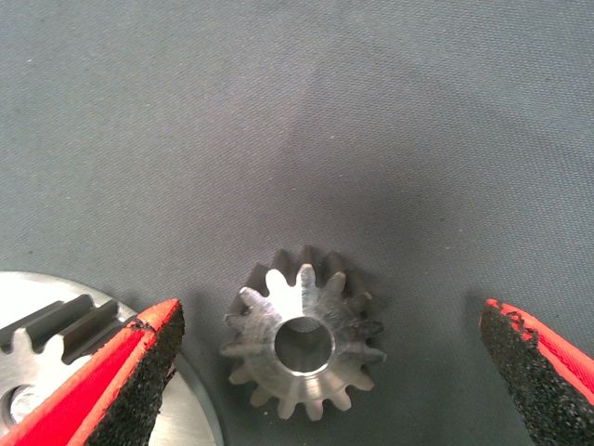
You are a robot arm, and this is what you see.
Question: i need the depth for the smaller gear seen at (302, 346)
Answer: around 0.107 metres

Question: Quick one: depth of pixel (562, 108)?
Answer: around 0.106 metres

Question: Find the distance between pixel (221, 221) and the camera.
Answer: around 0.113 metres

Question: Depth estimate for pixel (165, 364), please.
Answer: around 0.087 metres

